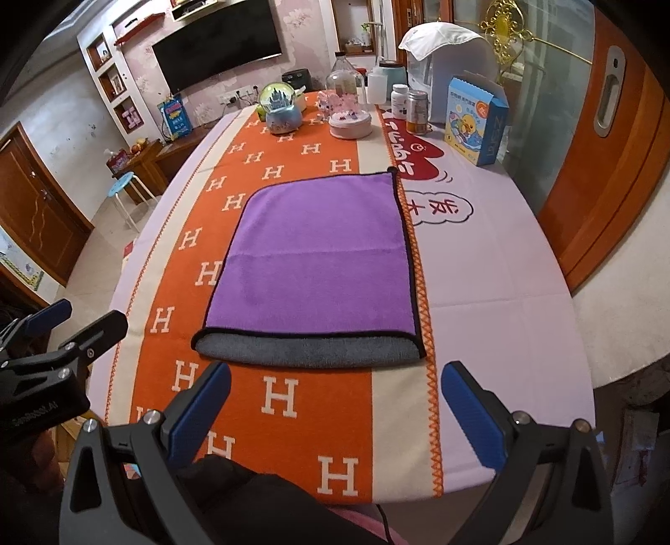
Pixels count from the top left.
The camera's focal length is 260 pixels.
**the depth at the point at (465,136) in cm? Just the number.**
43.6

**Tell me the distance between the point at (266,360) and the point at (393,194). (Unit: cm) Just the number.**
33.2

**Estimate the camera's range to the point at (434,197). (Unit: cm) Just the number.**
41.7

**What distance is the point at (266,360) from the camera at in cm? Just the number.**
29.5

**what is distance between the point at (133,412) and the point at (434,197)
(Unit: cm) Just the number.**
63.7

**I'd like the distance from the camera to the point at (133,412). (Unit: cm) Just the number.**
28.1

